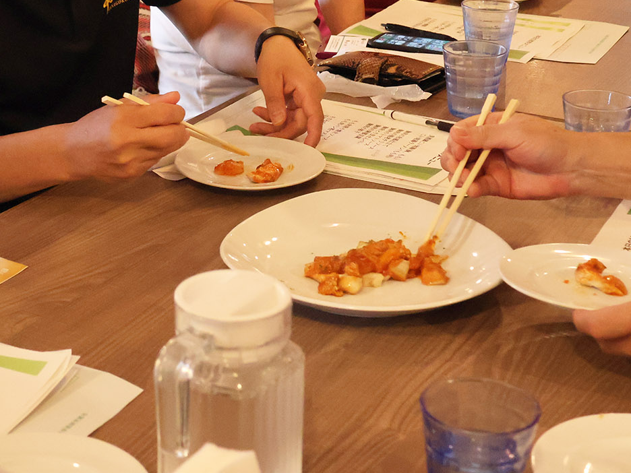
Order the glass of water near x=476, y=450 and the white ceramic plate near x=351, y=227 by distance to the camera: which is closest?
the glass of water
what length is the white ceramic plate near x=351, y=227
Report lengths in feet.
roughly 0.8 feet
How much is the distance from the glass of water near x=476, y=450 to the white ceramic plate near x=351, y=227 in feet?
roughly 1.5 feet
